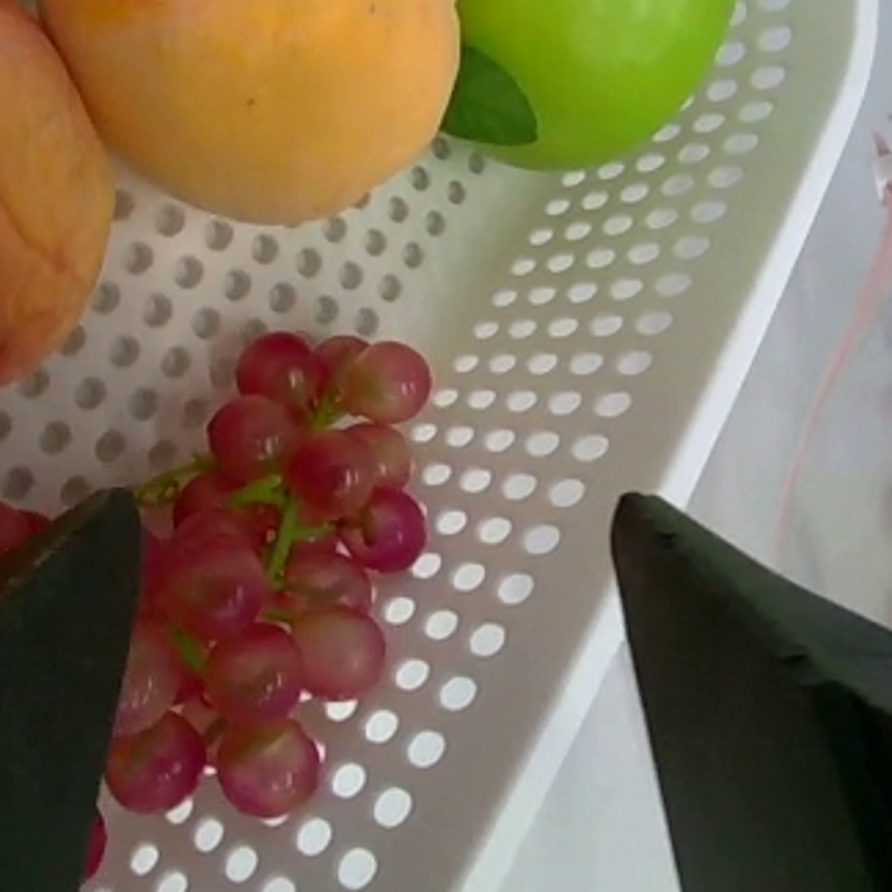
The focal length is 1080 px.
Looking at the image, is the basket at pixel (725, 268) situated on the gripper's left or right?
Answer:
Right
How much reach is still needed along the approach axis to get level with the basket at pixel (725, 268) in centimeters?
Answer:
About 9.0 centimeters
